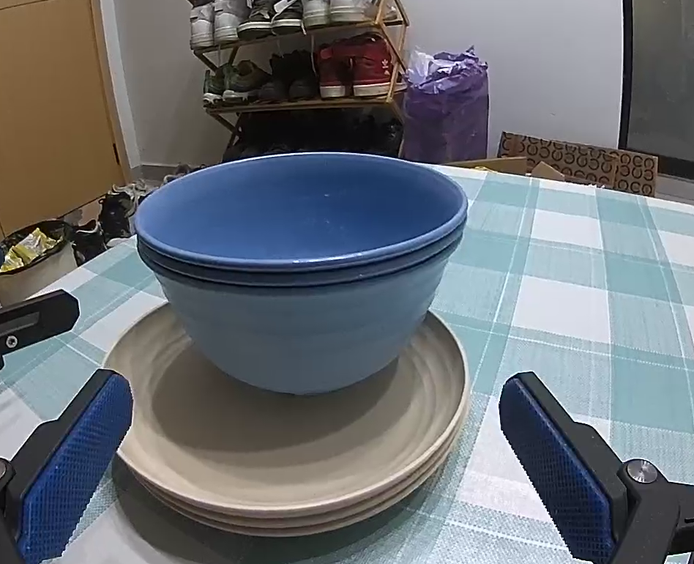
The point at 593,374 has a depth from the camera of 25.1 centimeters.
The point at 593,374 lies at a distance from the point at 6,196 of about 205.9 centimeters.
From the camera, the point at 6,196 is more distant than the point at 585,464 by 141.0 centimeters.
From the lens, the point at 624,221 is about 43.1 centimeters away.
